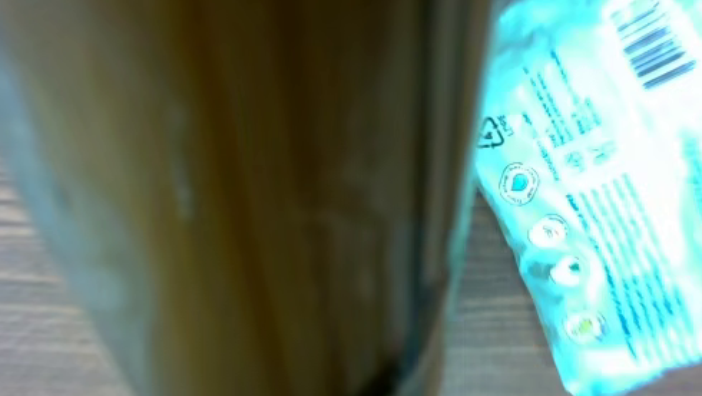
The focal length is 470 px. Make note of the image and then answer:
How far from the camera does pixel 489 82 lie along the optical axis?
0.138 metres

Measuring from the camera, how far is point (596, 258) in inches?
5.62

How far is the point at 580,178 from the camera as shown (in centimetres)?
13.8

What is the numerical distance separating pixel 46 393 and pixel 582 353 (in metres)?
0.239

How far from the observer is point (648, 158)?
0.133 metres

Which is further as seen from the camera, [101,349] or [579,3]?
[101,349]

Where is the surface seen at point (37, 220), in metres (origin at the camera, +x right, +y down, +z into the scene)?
(-0.129, 0.009, 0.182)

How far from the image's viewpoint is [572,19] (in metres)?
0.130

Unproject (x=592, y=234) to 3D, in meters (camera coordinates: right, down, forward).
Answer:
(0.071, 0.011, 0.141)

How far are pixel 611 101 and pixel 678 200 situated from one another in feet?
0.111

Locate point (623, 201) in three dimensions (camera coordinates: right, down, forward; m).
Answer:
(0.078, 0.001, 0.137)

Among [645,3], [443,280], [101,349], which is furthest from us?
[101,349]

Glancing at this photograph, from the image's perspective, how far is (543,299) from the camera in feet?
0.506

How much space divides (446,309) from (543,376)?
52 millimetres

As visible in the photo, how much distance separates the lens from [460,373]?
0.640ft

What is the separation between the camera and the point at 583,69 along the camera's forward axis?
0.130 metres

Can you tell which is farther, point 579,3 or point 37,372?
point 37,372

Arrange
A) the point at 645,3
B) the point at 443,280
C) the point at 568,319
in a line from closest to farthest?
1. the point at 645,3
2. the point at 568,319
3. the point at 443,280

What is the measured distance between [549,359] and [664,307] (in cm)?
6.0

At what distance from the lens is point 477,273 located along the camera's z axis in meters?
0.178

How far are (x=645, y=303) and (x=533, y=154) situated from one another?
5.6cm

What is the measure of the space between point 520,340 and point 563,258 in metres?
0.057

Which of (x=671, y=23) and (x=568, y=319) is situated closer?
(x=671, y=23)
